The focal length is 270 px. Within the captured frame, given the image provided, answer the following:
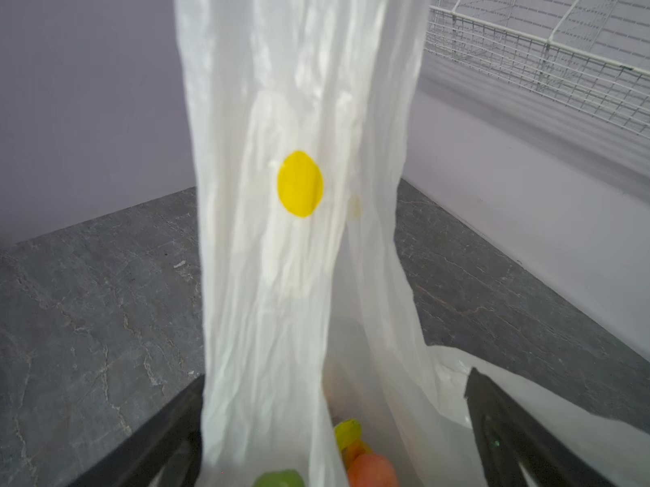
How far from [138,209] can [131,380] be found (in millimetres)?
292

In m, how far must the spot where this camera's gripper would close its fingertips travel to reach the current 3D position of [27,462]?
0.365

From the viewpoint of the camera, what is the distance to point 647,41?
28.0cm

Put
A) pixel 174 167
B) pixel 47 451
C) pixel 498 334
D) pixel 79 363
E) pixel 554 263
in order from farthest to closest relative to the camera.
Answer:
pixel 174 167
pixel 554 263
pixel 498 334
pixel 79 363
pixel 47 451

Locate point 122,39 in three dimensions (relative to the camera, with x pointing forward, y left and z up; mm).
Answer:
(394, 283, 269)

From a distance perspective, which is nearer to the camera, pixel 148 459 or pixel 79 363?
pixel 148 459

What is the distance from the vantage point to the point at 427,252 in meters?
0.478

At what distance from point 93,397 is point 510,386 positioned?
485mm

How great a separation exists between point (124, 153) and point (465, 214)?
63.7 centimetres

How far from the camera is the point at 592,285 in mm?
418

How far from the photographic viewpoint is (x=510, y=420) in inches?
2.79

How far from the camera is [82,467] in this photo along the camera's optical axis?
279 mm

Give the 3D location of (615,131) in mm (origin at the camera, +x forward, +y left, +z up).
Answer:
(336, -388, 140)

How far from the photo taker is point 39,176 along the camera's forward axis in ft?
1.415

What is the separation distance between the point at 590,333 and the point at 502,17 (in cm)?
45.9

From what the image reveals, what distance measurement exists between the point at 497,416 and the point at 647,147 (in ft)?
1.522

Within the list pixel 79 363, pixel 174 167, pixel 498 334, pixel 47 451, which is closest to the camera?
pixel 47 451

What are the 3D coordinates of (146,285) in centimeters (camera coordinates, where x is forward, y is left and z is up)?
(40.6, 25.2, -5.6)

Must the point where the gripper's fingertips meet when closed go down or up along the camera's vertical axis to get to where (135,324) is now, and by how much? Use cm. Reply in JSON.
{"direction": "down", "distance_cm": 4.9}

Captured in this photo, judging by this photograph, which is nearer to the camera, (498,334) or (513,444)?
(513,444)

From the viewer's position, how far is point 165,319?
1.233 feet

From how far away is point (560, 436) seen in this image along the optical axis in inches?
12.11

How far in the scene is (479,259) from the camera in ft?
1.556

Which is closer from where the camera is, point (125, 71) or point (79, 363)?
point (79, 363)

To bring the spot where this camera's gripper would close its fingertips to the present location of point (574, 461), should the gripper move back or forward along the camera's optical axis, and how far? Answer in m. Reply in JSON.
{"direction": "back", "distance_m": 0.038}

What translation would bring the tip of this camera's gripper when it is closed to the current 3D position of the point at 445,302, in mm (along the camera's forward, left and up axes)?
(318, -181, -38)

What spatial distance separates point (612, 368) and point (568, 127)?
1.069ft
